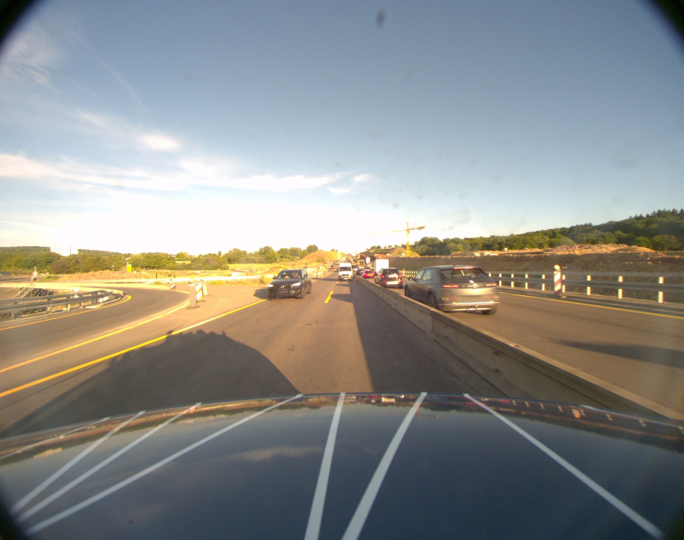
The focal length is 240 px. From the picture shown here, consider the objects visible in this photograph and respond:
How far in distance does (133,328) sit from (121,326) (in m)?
0.91

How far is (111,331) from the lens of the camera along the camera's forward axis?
7.78 meters

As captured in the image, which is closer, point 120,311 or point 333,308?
point 333,308

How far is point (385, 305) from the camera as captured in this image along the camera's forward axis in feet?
34.8

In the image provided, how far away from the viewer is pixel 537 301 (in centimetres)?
1103

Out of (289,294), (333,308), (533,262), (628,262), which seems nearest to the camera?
(333,308)

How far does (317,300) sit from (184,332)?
6.85 meters

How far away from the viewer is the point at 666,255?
15.6 m

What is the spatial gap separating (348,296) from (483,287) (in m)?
9.74

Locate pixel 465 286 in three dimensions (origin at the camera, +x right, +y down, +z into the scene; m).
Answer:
(3.09, 0.36, 6.06)

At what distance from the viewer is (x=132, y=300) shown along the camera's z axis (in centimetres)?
1992

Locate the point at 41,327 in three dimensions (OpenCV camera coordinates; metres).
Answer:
(-11.22, 2.04, 8.93)

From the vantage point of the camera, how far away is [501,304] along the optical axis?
5694 mm

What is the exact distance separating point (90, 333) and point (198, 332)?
3.58 metres

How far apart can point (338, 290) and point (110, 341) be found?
14357 mm

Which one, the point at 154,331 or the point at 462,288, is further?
the point at 154,331

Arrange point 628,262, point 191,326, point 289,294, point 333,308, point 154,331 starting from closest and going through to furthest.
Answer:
point 154,331 → point 191,326 → point 333,308 → point 289,294 → point 628,262

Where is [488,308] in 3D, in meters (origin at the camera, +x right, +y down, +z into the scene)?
(3.42, 0.84, 5.66)

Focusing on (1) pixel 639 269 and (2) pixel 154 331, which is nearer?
(2) pixel 154 331

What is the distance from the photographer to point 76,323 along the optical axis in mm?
9512

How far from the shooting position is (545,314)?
7.88 m

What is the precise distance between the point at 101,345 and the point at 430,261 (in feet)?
188

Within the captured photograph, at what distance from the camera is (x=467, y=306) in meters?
5.78
